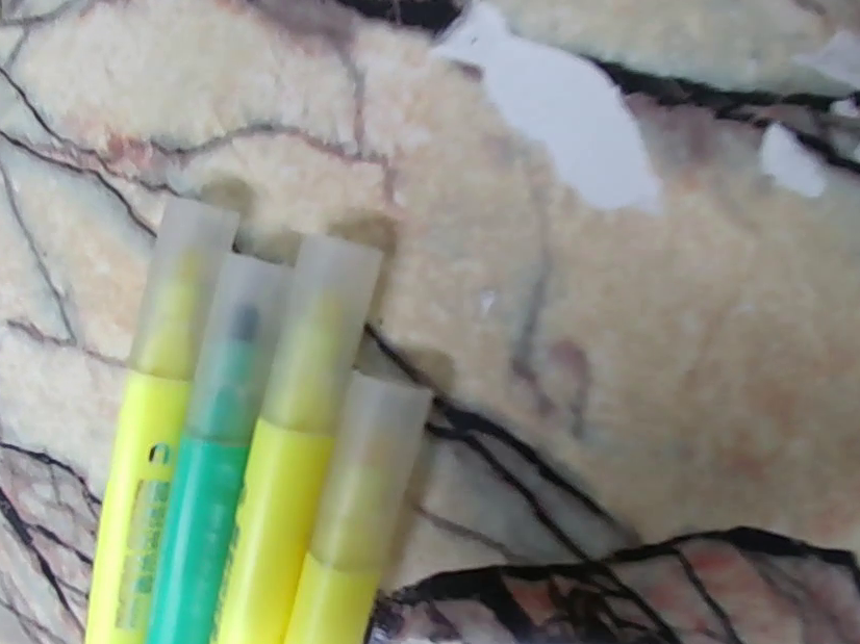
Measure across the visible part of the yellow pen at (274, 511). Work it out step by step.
Actual size ~ 1.4 cm
Edges: (240, 502), (313, 521)
Apparent size = sqrt((313 - 240)**2 + (521 - 502)**2) = 75 px
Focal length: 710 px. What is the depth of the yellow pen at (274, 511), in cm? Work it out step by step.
Depth = focal length * actual size / apparent size = 710 * 1.4 / 75 = 13.3 cm
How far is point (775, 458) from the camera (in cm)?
11.4
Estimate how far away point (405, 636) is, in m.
0.137
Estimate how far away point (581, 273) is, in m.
0.122
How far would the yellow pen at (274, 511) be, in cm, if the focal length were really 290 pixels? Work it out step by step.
Depth = focal length * actual size / apparent size = 290 * 1.4 / 75 = 5.4 cm
